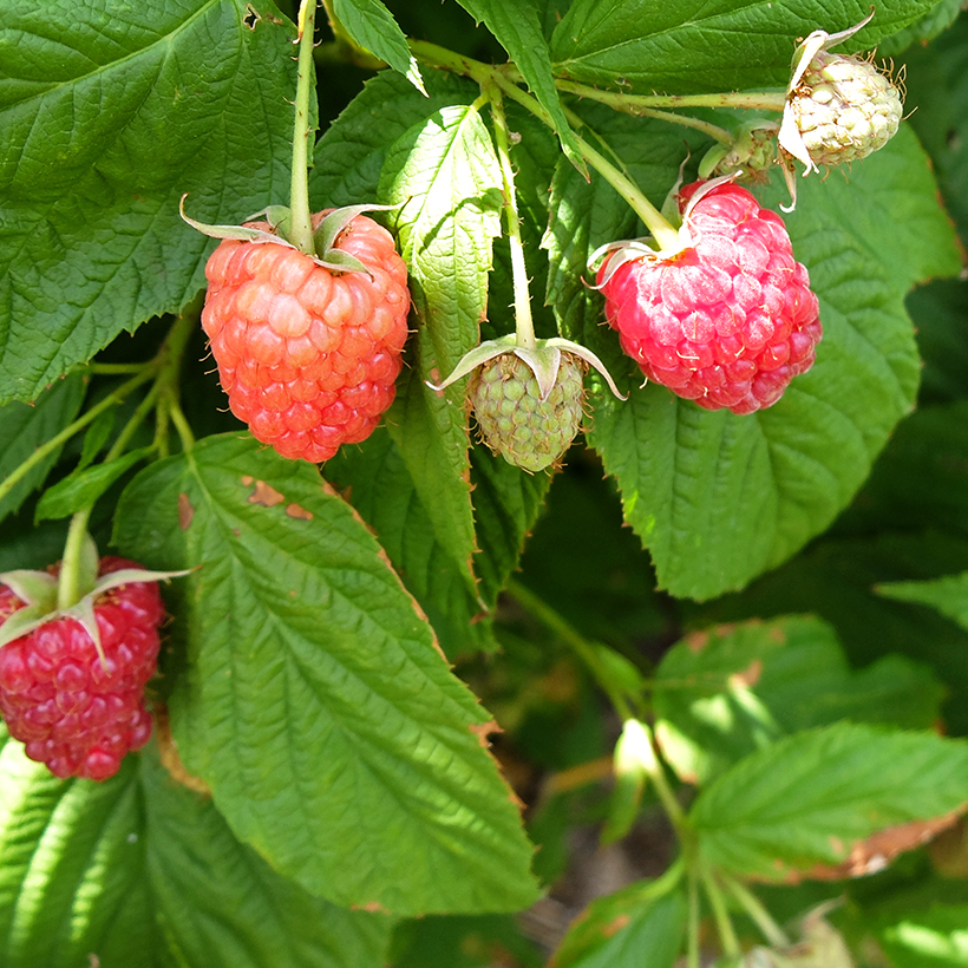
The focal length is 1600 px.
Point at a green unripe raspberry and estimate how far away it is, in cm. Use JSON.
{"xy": [528, 411], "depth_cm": 14.9}
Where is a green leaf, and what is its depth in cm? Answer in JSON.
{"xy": [443, 298], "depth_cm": 15.4}
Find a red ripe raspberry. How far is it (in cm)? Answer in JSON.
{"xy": [308, 338], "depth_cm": 14.4}
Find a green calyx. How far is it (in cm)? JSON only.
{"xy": [51, 599], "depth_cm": 18.0}
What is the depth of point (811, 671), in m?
0.247
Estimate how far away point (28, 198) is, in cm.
16.4
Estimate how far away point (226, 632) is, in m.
0.183
